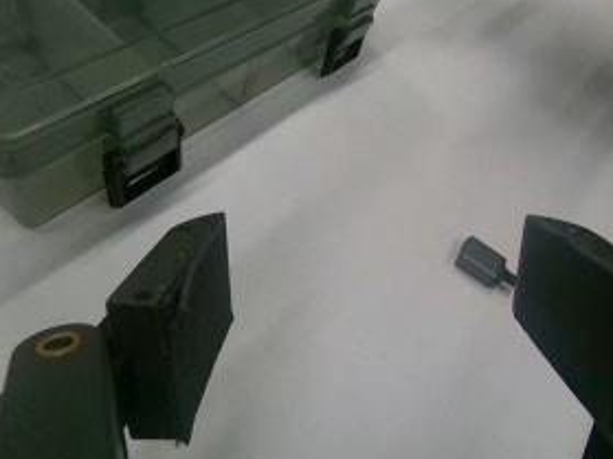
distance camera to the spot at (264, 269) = 16.9 cm
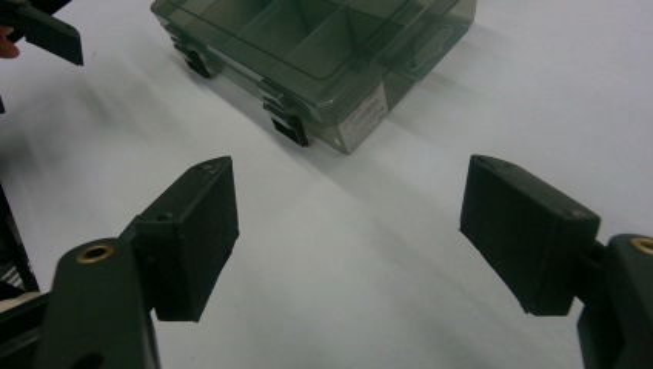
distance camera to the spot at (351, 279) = 15.9 cm
